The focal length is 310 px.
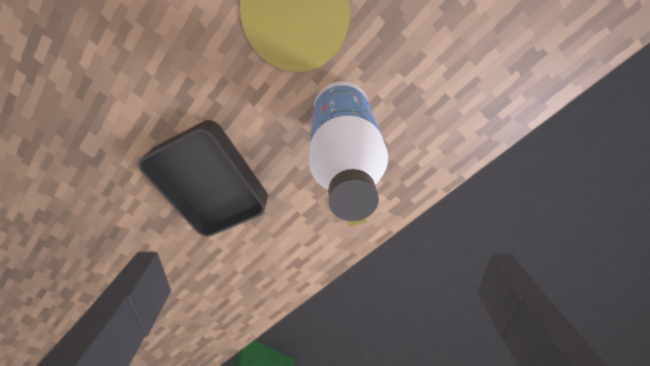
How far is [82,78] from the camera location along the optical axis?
31.3cm

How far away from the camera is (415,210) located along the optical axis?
39.9 cm

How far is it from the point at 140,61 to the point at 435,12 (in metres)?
0.281

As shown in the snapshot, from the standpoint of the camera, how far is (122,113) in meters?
0.331

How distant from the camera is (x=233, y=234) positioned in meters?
0.419

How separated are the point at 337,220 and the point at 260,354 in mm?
1698

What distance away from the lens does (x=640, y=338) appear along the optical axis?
1813 millimetres

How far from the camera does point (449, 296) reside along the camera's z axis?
1.619 m

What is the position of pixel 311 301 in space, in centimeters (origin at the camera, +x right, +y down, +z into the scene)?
(-7.1, 61.6, 163.9)

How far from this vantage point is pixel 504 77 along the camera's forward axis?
1.027 feet

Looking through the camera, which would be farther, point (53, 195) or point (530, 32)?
point (53, 195)

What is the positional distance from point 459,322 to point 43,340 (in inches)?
70.23

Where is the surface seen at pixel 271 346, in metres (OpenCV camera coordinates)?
(-0.314, 0.959, 1.849)

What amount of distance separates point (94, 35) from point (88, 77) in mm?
44

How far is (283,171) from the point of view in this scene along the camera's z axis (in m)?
0.369

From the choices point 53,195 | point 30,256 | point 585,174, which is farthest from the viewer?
point 585,174

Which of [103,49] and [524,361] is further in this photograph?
[103,49]

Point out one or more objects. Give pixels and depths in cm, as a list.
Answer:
- tray (205, 179): 37.1 cm
- bottle (346, 150): 20.3 cm
- coaster (296, 31): 28.7 cm
